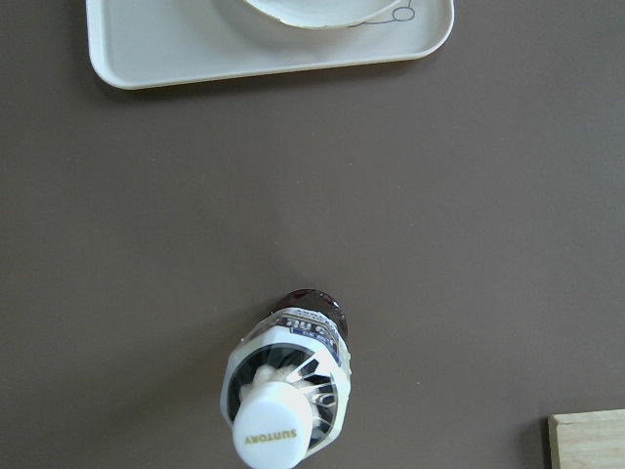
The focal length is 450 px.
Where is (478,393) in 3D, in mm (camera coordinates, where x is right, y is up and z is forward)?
(137, -133, 375)

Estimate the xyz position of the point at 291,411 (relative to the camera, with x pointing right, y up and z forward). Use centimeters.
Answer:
(-0.9, -7.4, 18.8)

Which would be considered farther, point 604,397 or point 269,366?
point 604,397

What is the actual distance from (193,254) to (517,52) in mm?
323

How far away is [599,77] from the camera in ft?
1.219

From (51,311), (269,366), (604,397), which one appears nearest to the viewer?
(269,366)

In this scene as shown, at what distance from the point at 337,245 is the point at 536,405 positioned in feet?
0.691

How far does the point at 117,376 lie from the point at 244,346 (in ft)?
0.728

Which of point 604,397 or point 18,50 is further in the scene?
point 18,50

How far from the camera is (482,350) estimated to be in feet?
1.232

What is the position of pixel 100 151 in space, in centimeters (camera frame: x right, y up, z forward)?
(-19.0, 7.2, 40.1)

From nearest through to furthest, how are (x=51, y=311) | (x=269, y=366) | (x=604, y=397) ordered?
(x=269, y=366) → (x=604, y=397) → (x=51, y=311)

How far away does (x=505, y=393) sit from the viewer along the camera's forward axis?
0.374 meters

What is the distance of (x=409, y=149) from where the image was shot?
38.2 cm

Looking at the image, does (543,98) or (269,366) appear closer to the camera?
(269,366)

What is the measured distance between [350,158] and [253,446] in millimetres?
255

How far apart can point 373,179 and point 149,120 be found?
203 millimetres

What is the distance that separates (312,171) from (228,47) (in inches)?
5.15

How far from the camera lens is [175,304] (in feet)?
1.293

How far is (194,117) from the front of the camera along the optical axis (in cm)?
39.5

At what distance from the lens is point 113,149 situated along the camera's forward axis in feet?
1.312

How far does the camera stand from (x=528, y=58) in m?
0.376

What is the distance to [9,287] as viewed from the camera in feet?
1.329
